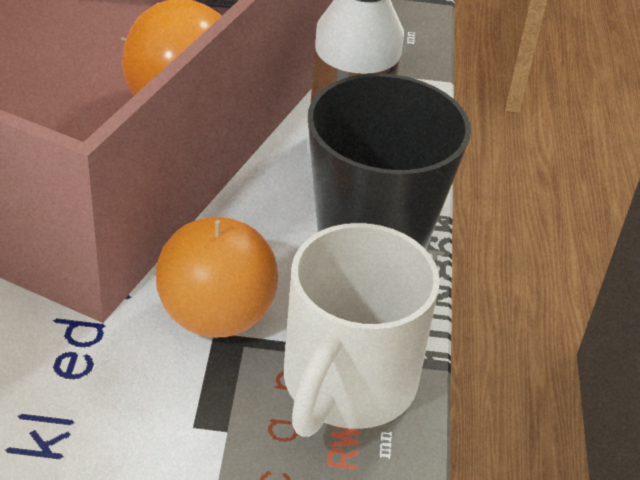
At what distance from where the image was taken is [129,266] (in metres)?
0.616

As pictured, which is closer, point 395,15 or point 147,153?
point 147,153

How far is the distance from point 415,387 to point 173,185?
0.594 feet

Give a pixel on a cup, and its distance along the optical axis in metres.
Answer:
[389, 140], 0.656 metres

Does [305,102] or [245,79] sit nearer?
[245,79]

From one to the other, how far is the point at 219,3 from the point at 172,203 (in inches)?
10.28

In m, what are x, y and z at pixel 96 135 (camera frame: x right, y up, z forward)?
(-0.110, 0.052, 0.541)

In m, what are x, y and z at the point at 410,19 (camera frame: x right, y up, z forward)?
(0.071, 0.174, 0.865)

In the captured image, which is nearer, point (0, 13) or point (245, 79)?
point (245, 79)

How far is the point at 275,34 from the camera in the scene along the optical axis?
690 mm

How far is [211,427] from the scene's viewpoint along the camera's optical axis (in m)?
0.565

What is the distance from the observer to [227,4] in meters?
0.845

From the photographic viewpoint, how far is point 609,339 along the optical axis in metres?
1.657

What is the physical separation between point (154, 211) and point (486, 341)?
1320mm

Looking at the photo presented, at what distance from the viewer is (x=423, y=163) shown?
65.2 cm

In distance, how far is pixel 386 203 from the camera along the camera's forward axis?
1.928 ft

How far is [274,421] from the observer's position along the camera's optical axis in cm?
57.0

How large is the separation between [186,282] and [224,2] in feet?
1.114
